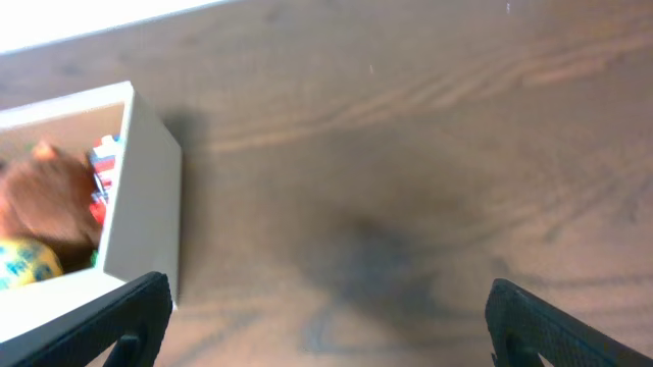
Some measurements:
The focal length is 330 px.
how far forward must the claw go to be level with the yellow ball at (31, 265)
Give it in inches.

4.9

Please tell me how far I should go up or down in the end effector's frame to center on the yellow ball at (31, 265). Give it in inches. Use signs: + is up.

-3.4

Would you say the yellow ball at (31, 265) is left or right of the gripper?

left

